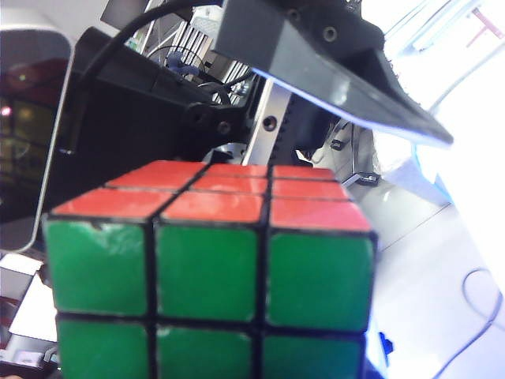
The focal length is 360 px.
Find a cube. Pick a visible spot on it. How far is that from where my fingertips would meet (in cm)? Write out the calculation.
Where the fingertips would meet: pixel (223, 328), depth ≈ 9.6 cm
Cube: pixel (190, 353), depth ≈ 7.1 cm
Ahead = object depth − fingertip depth = 7.1 − 9.6 = -2.5 cm
Right of the fingertips ≈ -0.4 cm
Down from the fingertips ≈ -0.5 cm
Distance = √(ahead² + right² + down²) = √((-2.5)² + (-0.4)² + (-0.5)²) = 2.6 cm
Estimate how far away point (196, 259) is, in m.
0.067
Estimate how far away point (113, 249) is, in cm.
6.7
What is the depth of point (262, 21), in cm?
12.7
